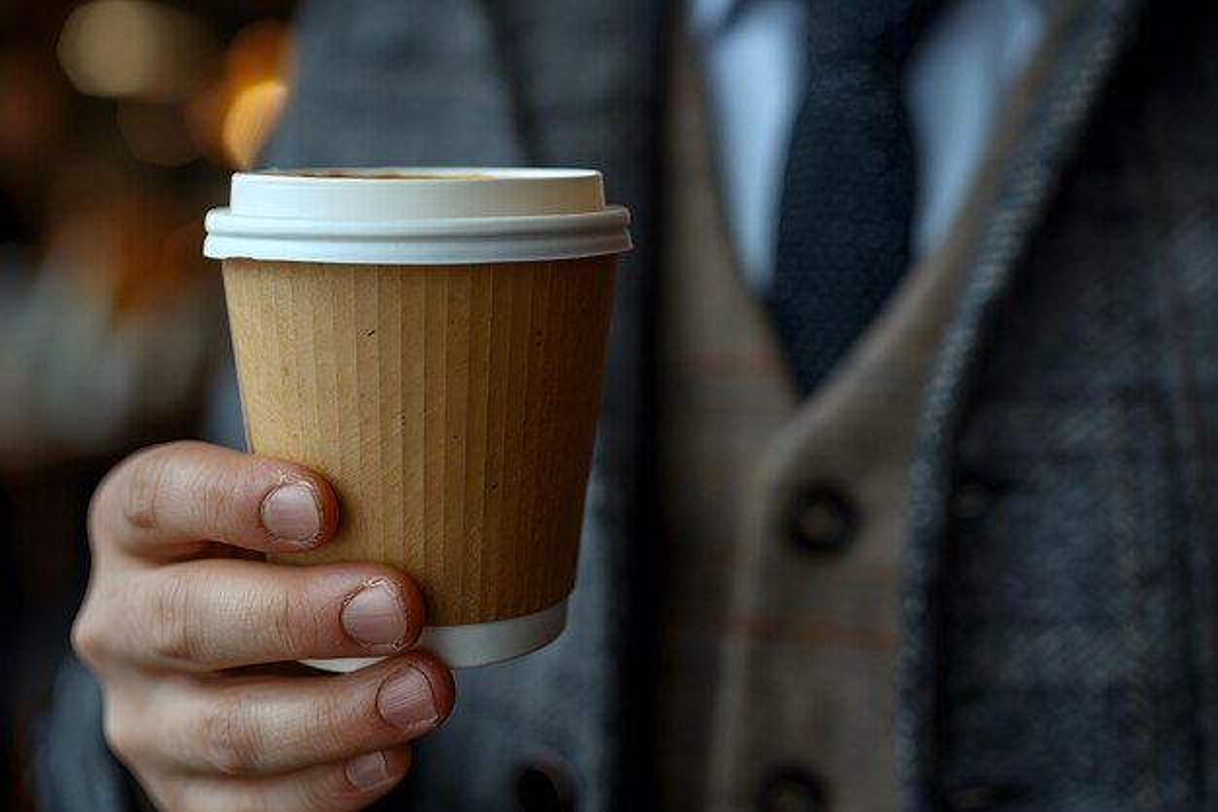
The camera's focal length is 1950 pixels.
### How wide is the paper coffee cup located at (430, 374), so I know how far to open the claw?
Approx. 8.4 cm.

### how big is the white plastic lid lengthwise
Approx. 8.9 cm.

### Depth to the paper coffee cup located at (430, 374), please.
Approx. 42.2 cm.

